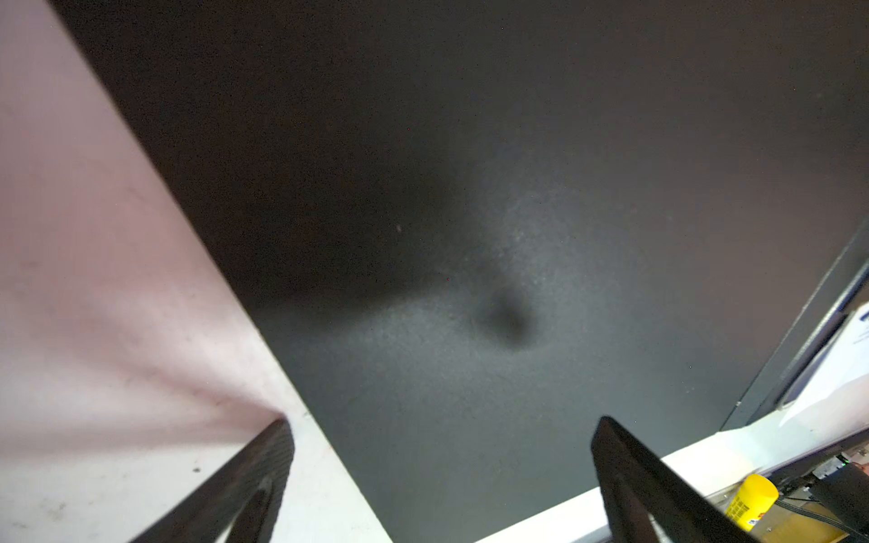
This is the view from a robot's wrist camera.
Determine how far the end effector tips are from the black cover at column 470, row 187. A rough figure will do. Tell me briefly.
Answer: The black cover at column 470, row 187 is located 7 centimeters from the end effector's fingertips.
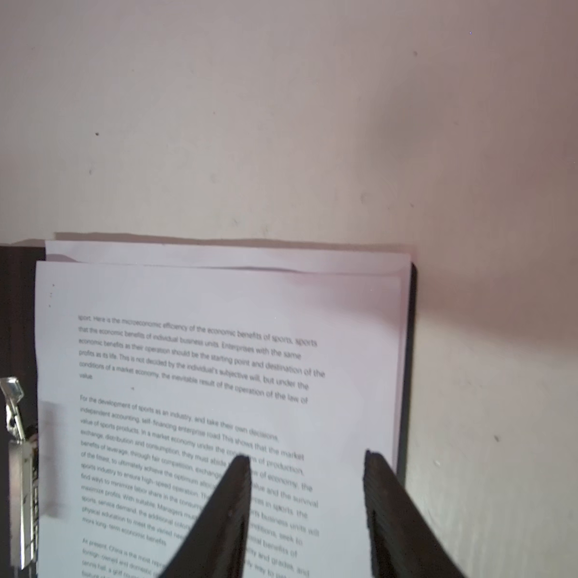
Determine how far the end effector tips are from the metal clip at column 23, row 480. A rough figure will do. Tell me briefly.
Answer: The metal clip at column 23, row 480 is located 23 centimeters from the end effector's fingertips.
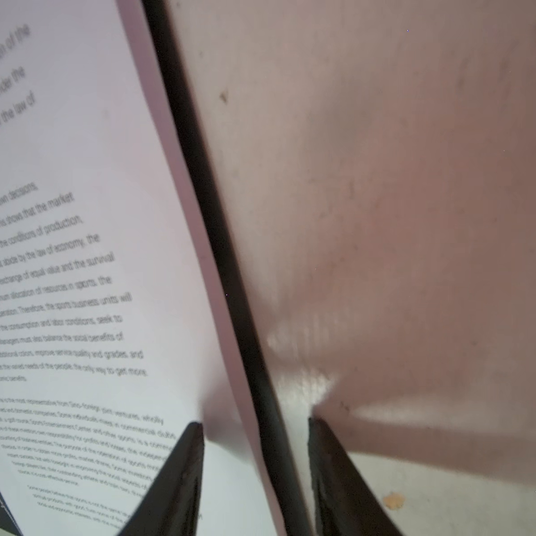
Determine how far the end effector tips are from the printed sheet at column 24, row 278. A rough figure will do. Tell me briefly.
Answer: The printed sheet at column 24, row 278 is located 10 centimeters from the end effector's fingertips.
